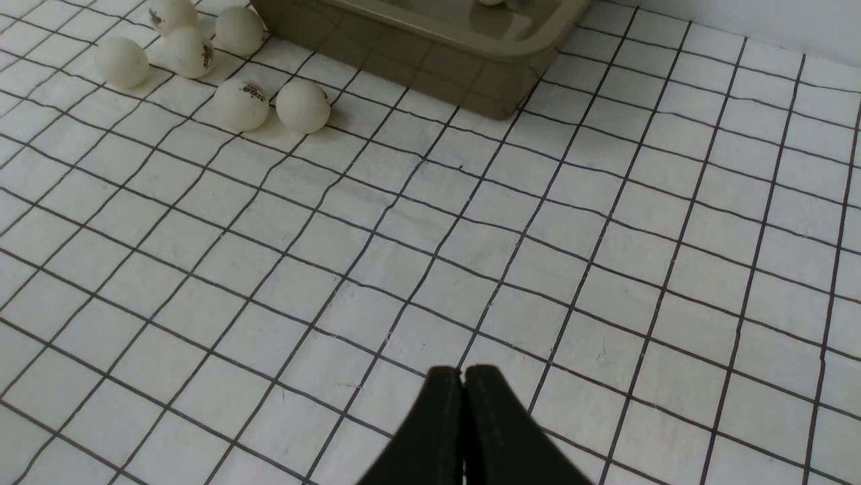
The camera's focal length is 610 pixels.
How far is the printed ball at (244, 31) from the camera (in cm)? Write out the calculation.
Real size ≈ 4.0 cm
Opposite edges: (216, 31), (264, 31)
Apparent size = 264 - 216 = 48 px
Depth = focal length * real size / apparent size = 610 * 4.0 / 48 = 50.8 cm
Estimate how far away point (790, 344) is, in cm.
37.1
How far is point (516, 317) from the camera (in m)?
0.390
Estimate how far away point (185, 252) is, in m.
0.430
